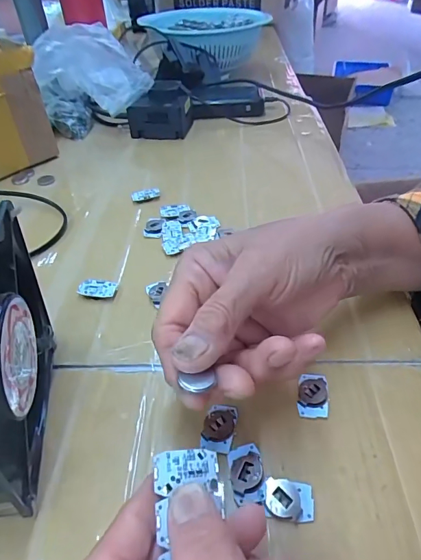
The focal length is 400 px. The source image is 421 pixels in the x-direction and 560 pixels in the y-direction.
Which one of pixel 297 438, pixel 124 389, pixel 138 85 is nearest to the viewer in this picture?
pixel 297 438

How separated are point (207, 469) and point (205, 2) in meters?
1.21

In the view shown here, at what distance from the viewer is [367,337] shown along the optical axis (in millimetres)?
278

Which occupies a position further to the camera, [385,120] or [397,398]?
[385,120]

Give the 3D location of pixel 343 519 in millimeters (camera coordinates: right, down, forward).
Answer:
(66, 119, 197)

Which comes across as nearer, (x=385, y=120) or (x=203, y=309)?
(x=203, y=309)

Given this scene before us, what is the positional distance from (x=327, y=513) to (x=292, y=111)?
0.54 meters

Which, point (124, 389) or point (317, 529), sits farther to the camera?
point (124, 389)

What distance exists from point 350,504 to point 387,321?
134mm

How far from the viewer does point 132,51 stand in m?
0.88

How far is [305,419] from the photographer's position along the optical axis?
235 mm

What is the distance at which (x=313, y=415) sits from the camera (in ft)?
0.77

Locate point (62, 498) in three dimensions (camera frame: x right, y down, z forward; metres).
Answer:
(-0.078, 0.115, 0.208)

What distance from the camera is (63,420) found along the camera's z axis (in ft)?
0.80

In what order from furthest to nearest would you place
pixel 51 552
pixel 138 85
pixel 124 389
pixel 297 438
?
1. pixel 138 85
2. pixel 124 389
3. pixel 297 438
4. pixel 51 552

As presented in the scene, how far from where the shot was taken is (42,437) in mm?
233

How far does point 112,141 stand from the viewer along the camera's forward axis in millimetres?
559

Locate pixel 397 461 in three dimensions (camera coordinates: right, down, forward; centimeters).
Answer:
(10.2, 9.9, 21.6)

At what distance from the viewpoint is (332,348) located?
0.27 m

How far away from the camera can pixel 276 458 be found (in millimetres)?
221

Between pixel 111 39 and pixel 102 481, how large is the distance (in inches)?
19.90

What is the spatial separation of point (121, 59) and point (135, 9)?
2.258 feet

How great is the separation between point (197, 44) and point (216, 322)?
594mm
